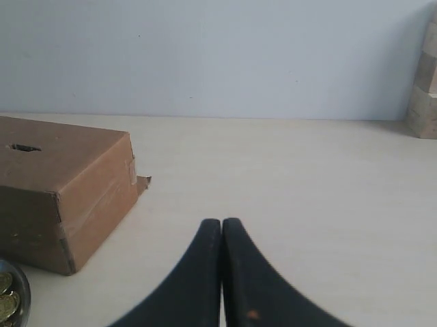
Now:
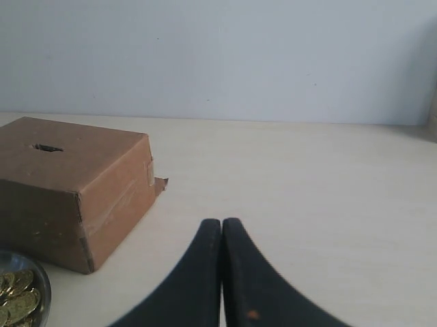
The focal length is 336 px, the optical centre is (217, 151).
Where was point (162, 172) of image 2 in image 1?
[144, 171]
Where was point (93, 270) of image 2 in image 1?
[75, 271]
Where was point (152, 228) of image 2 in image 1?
[135, 227]
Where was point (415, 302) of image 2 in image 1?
[395, 293]
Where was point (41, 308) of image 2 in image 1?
[21, 312]
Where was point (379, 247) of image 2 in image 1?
[360, 240]
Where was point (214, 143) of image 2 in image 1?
[197, 140]
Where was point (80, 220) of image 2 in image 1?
[60, 221]
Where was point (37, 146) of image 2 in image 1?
[14, 146]
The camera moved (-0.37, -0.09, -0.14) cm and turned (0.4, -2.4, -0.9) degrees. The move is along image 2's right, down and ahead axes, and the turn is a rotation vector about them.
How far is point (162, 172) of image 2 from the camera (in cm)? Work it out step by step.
Same point in image 1: (144, 171)
Lens distortion: small
Without the rotation = (144, 171) rotated by (-0.4, 2.4, 0.9) degrees = (158, 172)
Disparity in x = 158 - 162 = -4 px, too small to triangulate
Estimated depth: about 52.8 cm
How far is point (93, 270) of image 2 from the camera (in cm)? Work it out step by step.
Same point in image 1: (75, 271)
Lens distortion: small
Without the rotation = (75, 271) rotated by (-0.4, 2.4, 0.9) degrees = (89, 270)
Disparity in x = 89 - 93 = -4 px, too small to triangulate
Estimated depth: about 35.1 cm
